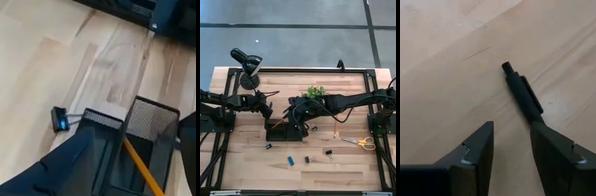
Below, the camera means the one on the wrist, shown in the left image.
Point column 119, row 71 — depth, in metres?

0.428 metres

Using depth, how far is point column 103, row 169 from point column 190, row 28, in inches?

11.6 inches

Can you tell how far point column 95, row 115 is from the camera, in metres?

0.377 metres

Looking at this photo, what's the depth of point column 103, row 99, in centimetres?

39.8 centimetres

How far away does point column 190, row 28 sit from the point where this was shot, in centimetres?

46.3 centimetres

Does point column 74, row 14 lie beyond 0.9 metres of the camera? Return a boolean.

False

